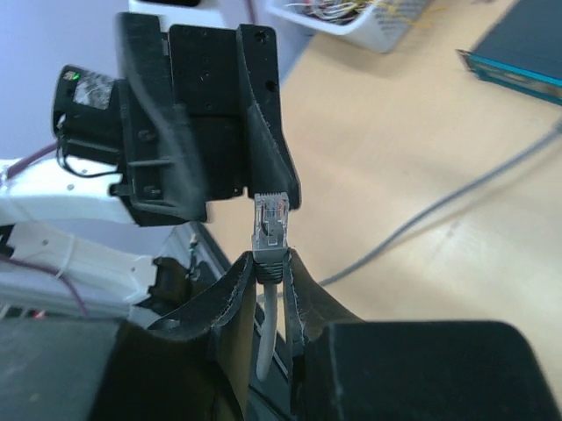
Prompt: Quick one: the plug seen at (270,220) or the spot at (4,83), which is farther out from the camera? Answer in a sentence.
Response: The spot at (4,83) lies farther out.

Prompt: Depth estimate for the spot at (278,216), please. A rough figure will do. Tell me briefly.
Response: Roughly 13 cm.

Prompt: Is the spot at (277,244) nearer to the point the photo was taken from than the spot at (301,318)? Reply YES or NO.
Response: NO.

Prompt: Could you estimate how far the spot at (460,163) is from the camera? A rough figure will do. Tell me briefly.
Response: 41 cm or so.

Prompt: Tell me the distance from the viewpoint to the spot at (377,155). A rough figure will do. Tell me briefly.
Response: Approximately 50 cm.

